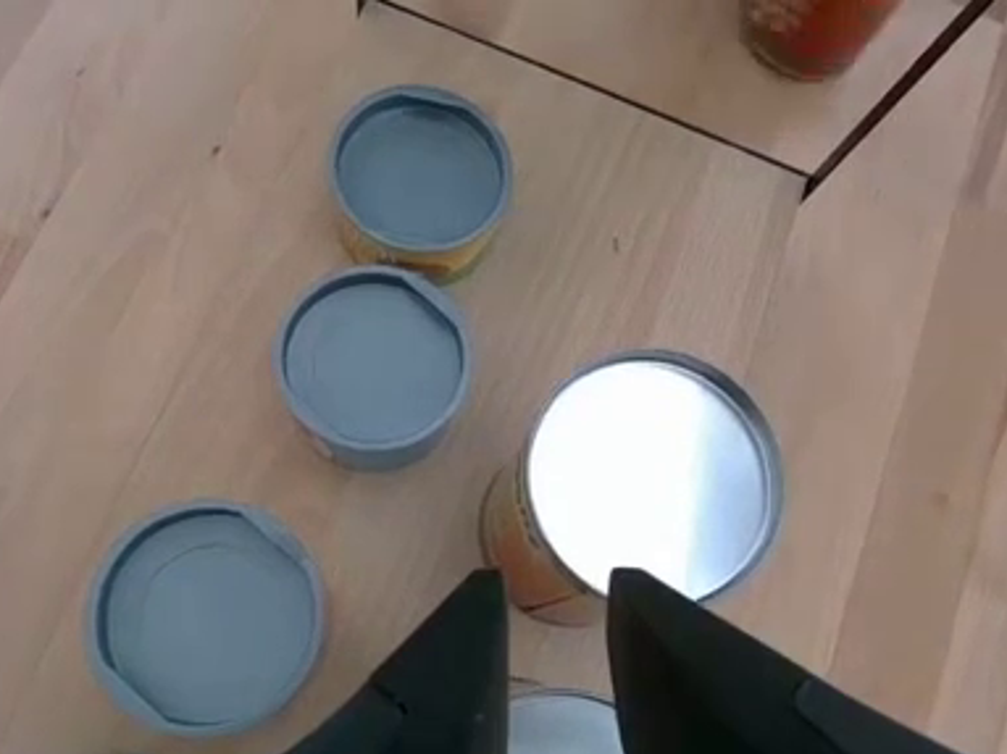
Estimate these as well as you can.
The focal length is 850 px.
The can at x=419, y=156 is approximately 6.3 cm in width.
